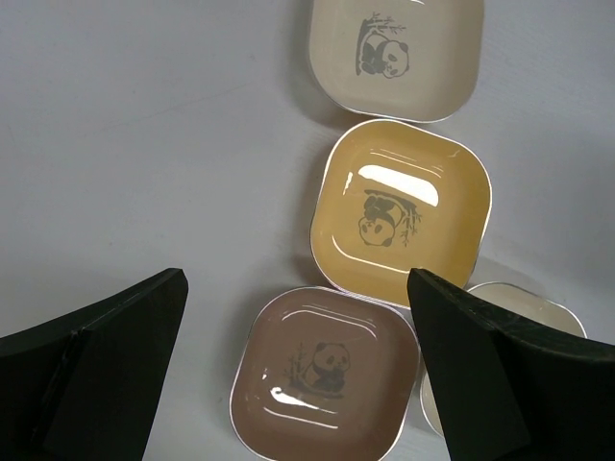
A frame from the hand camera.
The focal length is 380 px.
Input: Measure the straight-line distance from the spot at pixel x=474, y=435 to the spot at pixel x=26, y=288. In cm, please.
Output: Approx. 33.5cm
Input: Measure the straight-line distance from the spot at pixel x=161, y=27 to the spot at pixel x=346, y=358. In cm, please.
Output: Approx. 31.9cm
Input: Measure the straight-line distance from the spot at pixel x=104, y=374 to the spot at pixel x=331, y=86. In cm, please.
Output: Approx. 29.0cm
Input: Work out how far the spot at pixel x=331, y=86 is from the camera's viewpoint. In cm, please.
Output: Approx. 32.2cm
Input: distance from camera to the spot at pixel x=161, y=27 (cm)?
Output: Approx. 30.5cm
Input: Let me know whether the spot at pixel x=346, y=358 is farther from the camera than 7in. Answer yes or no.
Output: Yes
